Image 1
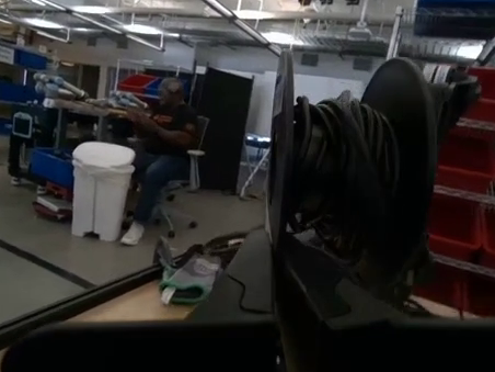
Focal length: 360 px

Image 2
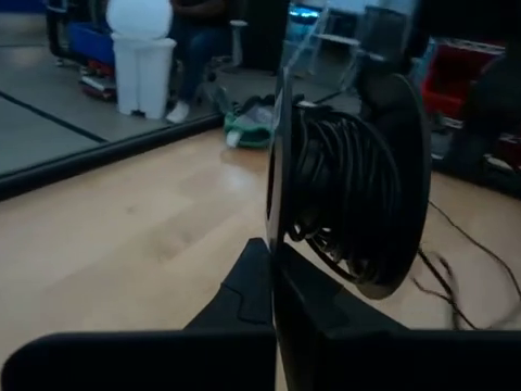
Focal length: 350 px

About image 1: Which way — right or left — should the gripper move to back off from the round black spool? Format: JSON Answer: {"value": "left"}
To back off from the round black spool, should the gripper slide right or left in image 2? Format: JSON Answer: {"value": "left"}
